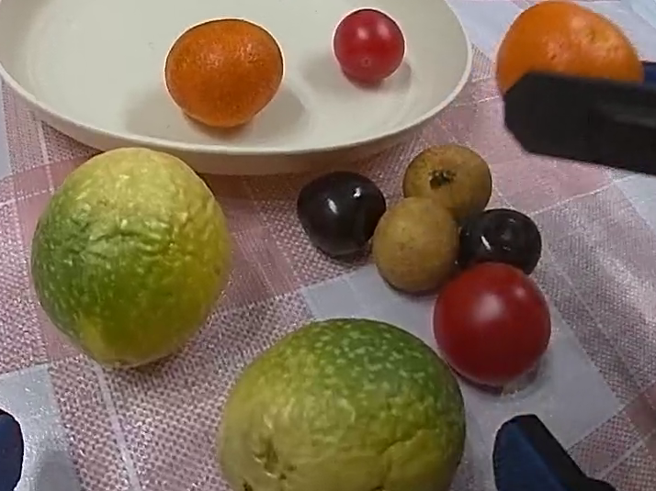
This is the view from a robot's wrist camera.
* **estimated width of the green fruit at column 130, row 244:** 44 mm
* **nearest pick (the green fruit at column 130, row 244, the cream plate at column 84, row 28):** The green fruit
